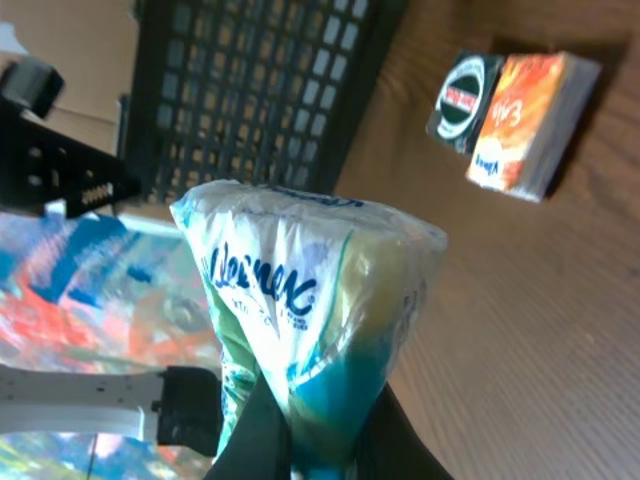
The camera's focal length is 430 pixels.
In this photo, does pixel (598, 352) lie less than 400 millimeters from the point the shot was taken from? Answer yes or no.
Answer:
Yes.
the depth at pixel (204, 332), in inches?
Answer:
45.6 inches.
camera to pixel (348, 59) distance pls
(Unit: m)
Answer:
0.505 meters.
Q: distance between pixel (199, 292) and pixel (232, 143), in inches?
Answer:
25.9 inches.
